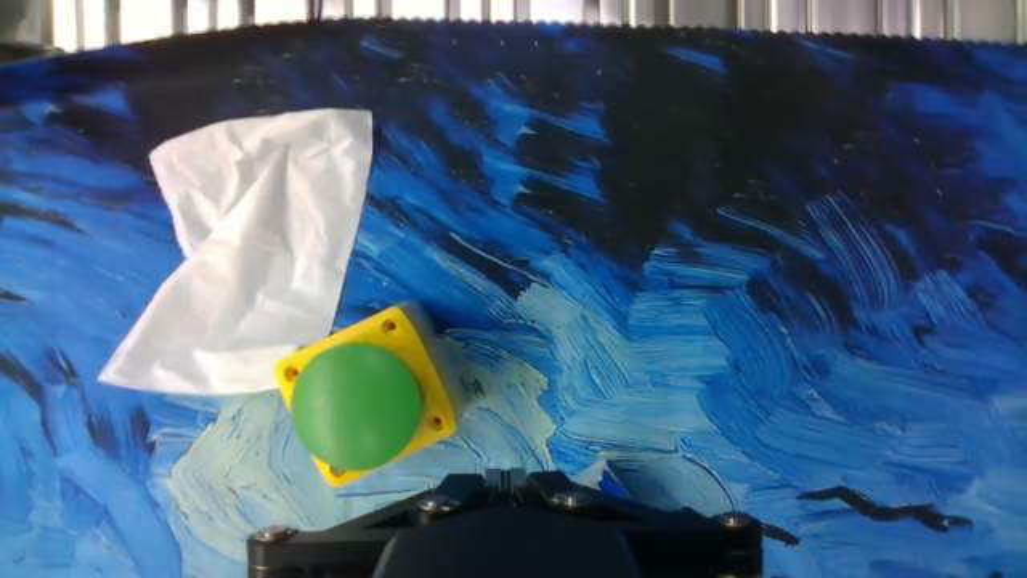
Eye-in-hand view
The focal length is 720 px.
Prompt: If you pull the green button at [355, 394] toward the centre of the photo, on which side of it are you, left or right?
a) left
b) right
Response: b

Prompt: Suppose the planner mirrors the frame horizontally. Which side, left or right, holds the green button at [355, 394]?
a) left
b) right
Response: b

